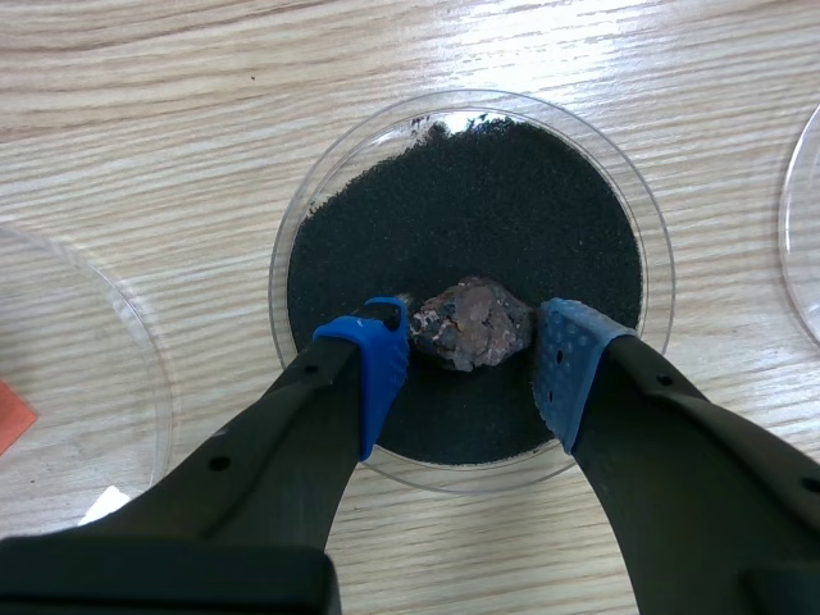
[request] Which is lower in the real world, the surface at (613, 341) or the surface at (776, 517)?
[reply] surface at (613, 341)
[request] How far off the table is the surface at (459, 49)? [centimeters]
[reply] 0.0
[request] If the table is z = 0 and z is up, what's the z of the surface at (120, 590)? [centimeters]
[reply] 8.6
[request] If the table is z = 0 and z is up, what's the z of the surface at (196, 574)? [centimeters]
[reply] 8.4
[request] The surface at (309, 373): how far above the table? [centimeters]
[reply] 2.9
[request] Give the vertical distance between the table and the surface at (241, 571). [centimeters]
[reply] 8.3
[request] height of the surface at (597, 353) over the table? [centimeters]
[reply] 2.3
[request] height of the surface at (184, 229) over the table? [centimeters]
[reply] 0.0
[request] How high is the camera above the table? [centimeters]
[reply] 13.2
